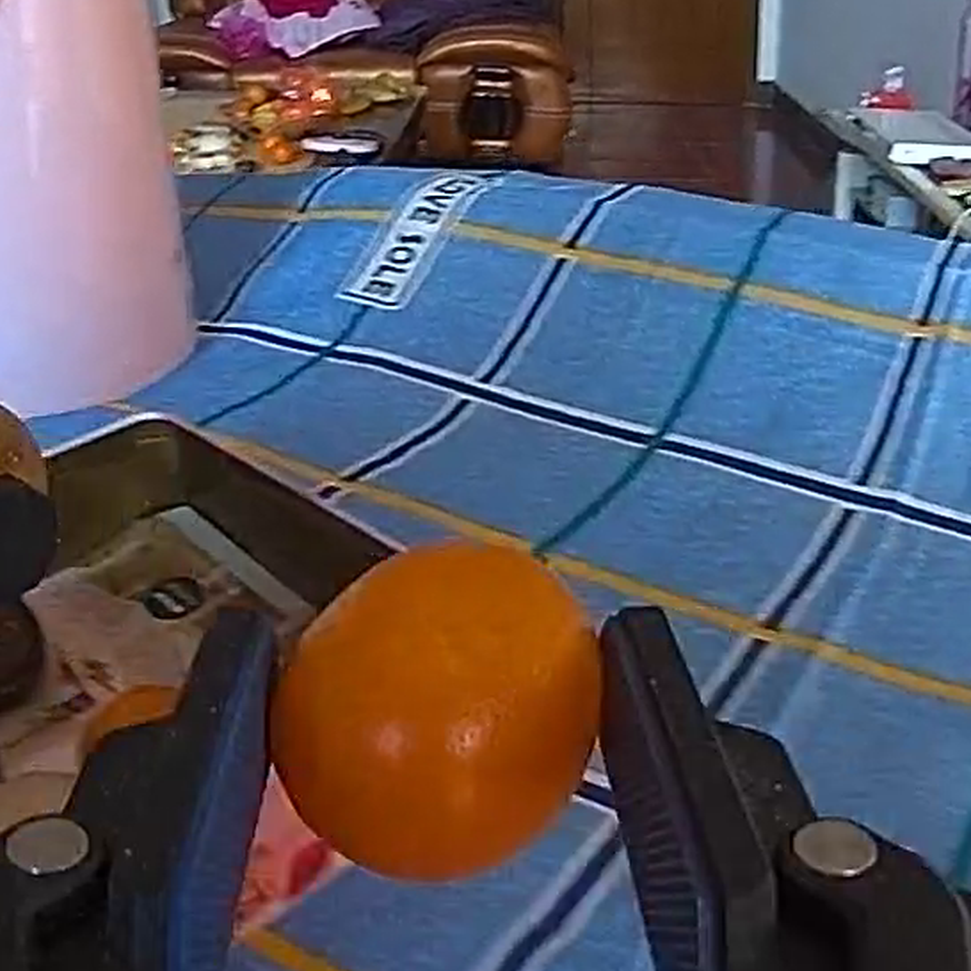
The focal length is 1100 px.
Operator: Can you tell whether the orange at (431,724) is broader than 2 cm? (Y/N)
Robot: Y
